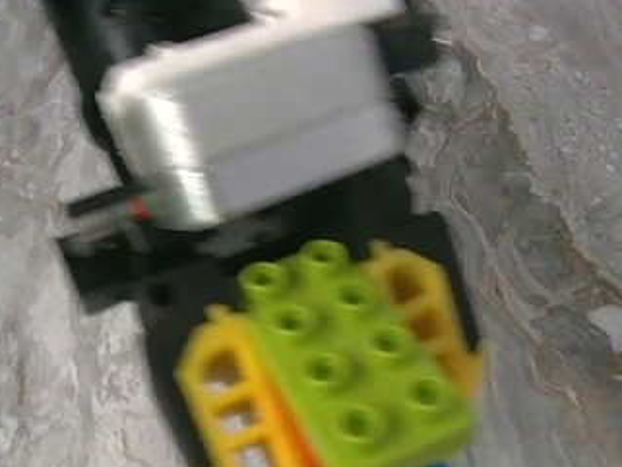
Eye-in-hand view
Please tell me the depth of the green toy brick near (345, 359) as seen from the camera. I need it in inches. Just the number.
6
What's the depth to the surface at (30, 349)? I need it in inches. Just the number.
16
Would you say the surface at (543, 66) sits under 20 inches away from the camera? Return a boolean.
True
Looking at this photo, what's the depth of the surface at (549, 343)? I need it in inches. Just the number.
13
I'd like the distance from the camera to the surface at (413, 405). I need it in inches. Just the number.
6
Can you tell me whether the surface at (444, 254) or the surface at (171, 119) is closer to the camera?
surface at (171, 119)
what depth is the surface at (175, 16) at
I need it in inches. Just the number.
8
